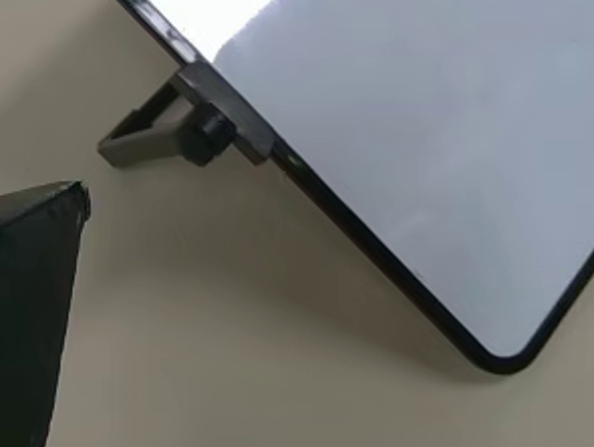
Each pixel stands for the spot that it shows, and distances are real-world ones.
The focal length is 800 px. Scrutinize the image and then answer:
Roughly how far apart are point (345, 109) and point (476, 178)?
0.044 meters

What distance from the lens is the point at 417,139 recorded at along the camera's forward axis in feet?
0.713

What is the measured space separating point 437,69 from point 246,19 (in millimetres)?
58

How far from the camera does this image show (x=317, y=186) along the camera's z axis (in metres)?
0.205

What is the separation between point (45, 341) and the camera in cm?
8.6

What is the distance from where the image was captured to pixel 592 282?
23.9cm

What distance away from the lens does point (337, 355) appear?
9.30 inches

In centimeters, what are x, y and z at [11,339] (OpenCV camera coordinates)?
(-2.6, 1.1, 7.4)

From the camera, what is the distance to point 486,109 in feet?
0.745

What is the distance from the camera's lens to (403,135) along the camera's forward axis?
0.707ft

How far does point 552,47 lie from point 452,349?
0.096 m

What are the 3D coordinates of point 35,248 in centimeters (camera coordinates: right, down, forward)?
(-2.7, 0.3, 8.1)

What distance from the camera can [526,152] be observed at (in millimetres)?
233

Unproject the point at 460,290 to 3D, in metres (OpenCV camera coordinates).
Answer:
(0.044, 0.018, 0.218)

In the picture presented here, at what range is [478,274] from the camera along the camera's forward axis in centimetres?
22.1

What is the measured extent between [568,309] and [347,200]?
7.6cm
